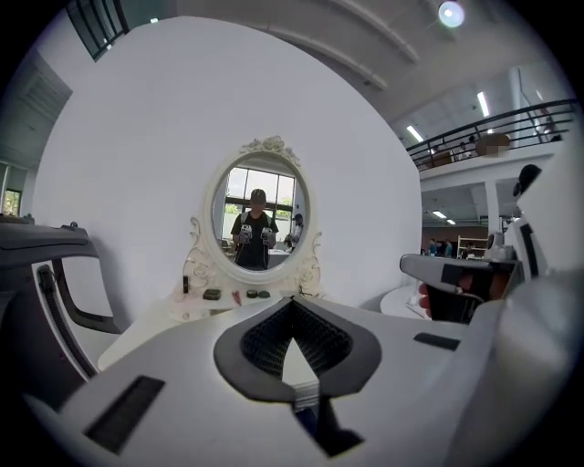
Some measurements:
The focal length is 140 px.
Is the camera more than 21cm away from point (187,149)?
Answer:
yes
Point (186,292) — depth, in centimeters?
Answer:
46.6
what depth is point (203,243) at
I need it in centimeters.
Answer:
53.2
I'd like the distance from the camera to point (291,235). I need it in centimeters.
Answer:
67.9
